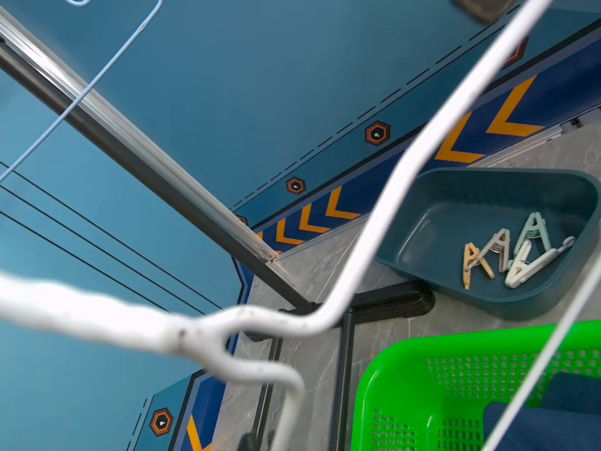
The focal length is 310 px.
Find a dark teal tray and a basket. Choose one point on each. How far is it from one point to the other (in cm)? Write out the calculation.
Dark teal tray: at (462, 204), depth ≈ 48.5 cm
Basket: at (430, 382), depth ≈ 35.1 cm
Offset across the image ≈ 24.6 cm
Depth offset = 48.5 − 35.1 = 13.4 cm
Straight-line distance = √(offset across the image² + depth offset²) = √(24.6² + 13.4²) = 28.0 cm
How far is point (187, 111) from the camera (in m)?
0.621
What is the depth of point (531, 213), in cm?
39.6
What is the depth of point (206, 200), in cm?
77.7
